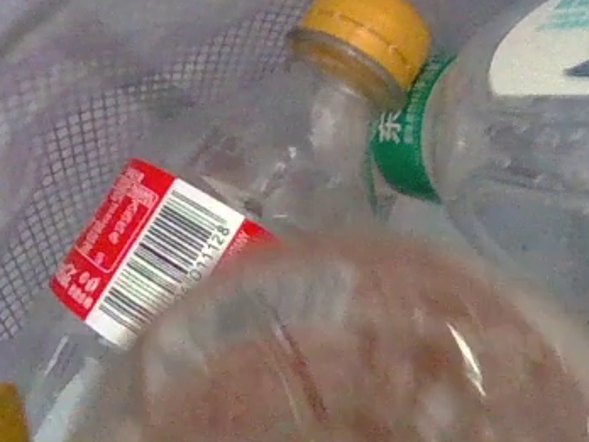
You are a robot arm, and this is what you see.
Q1. Estimate depth: the surface at (479, 112). Give it in cm. Round it.
A1. 14 centimeters

Q2. Range to the surface at (373, 148) (cm)? Round it.
A2. 16 centimeters

Q3. What is the depth value of the surface at (473, 407) (cm)? Round it.
A3. 6 centimeters

Q4. Depth to the surface at (405, 5), please. Give it in cm. Round it.
A4. 15 centimeters

Q5. Where along the depth axis is the surface at (273, 53), counting from the camera (cm)? Round it.
A5. 16 centimeters

Q6. Give me the depth of the surface at (398, 107). Give it in cm. Round it.
A6. 16 centimeters

Q7. Estimate depth: the surface at (332, 77). Give it in cm. Round it.
A7. 16 centimeters

